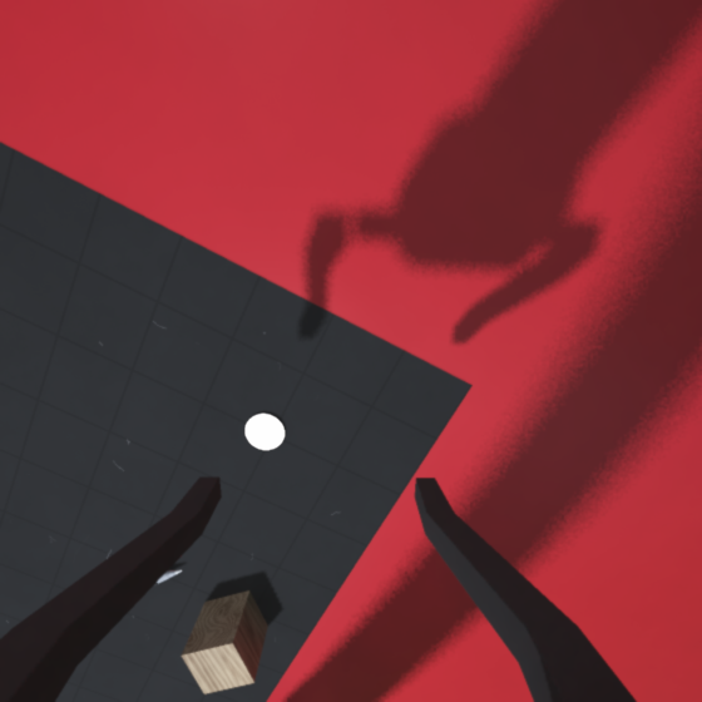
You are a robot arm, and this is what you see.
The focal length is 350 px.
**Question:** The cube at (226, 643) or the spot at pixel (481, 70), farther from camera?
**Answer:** the cube at (226, 643)

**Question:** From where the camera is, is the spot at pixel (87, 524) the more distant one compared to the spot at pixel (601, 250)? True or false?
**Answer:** true

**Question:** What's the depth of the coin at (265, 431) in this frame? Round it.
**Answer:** 22 cm

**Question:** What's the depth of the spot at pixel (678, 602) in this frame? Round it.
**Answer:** 25 cm

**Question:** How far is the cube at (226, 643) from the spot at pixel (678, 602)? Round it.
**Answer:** 32 cm

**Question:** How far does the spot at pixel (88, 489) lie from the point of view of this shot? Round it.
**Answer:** 23 cm

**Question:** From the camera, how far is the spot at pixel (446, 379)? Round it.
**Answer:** 21 cm

